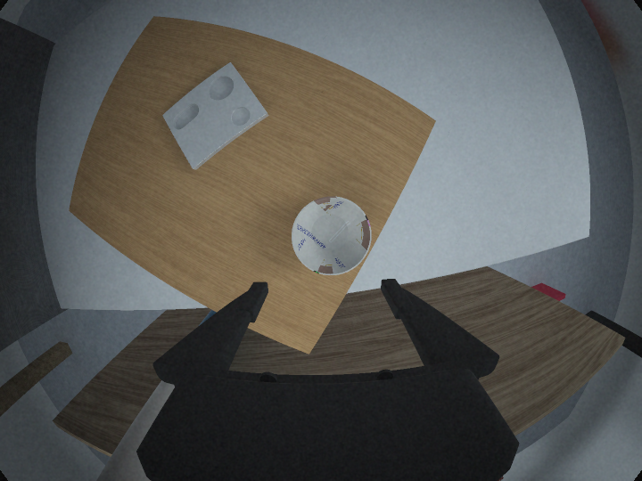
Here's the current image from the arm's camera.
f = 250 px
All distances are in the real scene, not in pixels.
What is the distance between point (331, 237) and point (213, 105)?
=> 252 millimetres.
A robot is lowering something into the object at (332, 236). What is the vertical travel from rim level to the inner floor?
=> 34 millimetres.
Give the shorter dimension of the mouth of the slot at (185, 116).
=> 26 millimetres.
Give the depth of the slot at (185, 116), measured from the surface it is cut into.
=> 8 millimetres.
